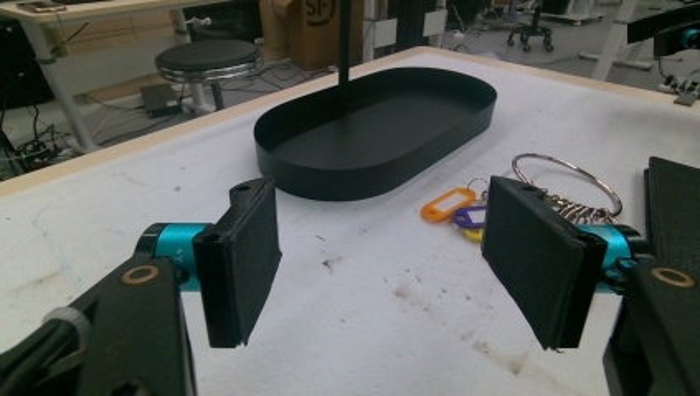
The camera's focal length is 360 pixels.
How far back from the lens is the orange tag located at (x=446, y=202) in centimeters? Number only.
27.7
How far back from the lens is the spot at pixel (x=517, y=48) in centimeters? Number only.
307.5
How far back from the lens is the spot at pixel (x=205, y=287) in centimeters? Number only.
7.5
